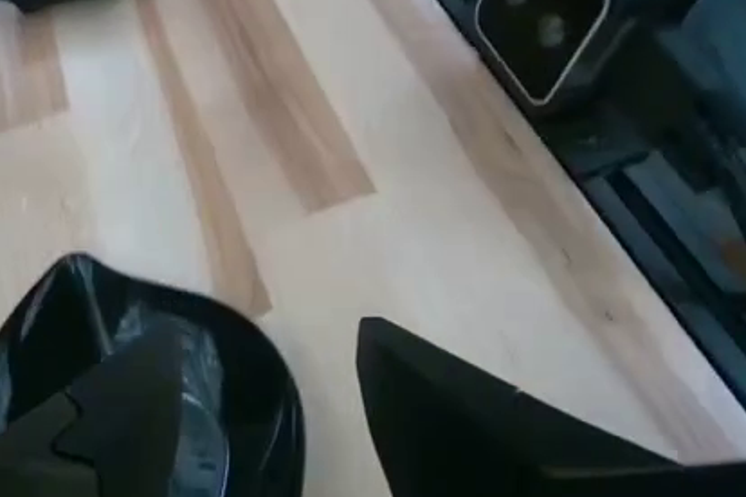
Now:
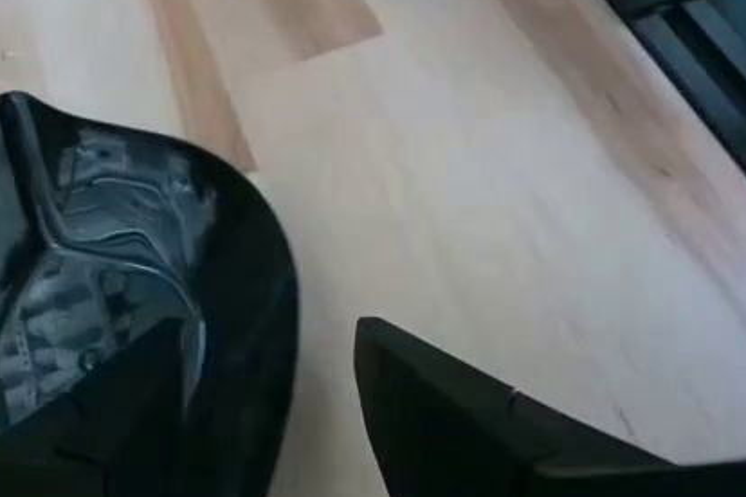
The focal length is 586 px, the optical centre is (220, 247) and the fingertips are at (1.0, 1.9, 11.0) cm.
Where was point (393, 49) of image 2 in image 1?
[385, 206]
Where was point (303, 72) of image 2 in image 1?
[311, 225]
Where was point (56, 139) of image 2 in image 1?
[114, 299]
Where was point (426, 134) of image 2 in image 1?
[411, 280]
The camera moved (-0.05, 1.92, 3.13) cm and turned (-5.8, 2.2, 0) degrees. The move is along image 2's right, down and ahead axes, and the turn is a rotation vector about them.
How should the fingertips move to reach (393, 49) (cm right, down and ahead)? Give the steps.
Same point in image 1: (385, 206)
Lens distortion: small
With the camera's turn undone = (385, 206) rotated by (5.8, -2.2, 0) degrees = (363, 146)
Parallax in y = 146 - 49 = 97 px
Pixels from centre = 146 - 247 = -101 px
Depth = (focal length * move down - pixels from centre * move ahead) / parallax = (586 * 1.92 - (-101) * 3.13) / 97 = (1125.12 - (-316.13)) / 97 = 1441.25 / 97 = 14.9 cm
Right of the camera = (x - centre x) * depth / focal length = (393 - 220) * 14.9 / 586 = 4.4 cm
Down from the camera = (y - centre y) * depth / focal length = (49 - 247) * 14.9 / 586 = -5.0 cm
From the fingertips = (right, down, depth) - fingertips = (4.4, -5.0, 14.9) - (1.0, 1.9, 11.0) = (3.4, -6.9, 3.9) cm
Between the fingers? no
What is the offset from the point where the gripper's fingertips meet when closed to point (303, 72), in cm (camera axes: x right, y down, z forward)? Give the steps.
Same point in image 1: (311, 225)
Lens distortion: small
With the camera's turn undone = (311, 225) rotated by (5.8, -2.2, 0) degrees = (289, 165)
Parallax in y = 165 - 72 = 93 px
Pixels from centre = 165 - 247 = -82 px
Depth = (focal length * move down - pixels from centre * move ahead) / parallax = (586 * 1.92 - (-82) * 3.13) / 93 = (1125.12 - (-256.66)) / 93 = 1381.78 / 93 = 14.9 cm
Right of the camera = (x - centre x) * depth / focal length = (303 - 220) * 14.9 / 586 = 2.1 cm
Down from the camera = (y - centre y) * depth / focal length = (72 - 247) * 14.9 / 586 = -4.4 cm
From the fingertips = (right, down, depth) - fingertips = (2.1, -4.4, 14.9) - (1.0, 1.9, 11.0) = (1.1, -6.3, 3.9) cm
Between the fingers? no
